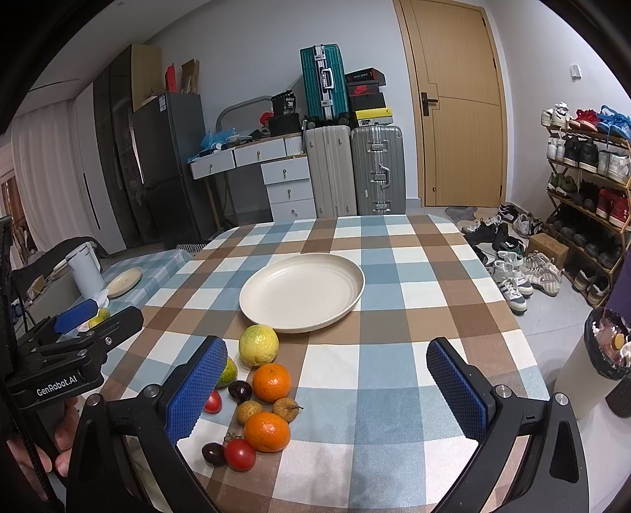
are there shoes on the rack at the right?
yes, lots of them
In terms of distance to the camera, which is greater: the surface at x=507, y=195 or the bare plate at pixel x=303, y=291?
the surface at x=507, y=195
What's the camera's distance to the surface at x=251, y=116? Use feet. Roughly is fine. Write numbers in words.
seven feet
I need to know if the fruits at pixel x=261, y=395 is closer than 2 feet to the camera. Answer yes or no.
yes
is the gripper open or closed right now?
the gripper is open, with its two blue-padded jaws spread wide apart.
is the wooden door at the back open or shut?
it's shut
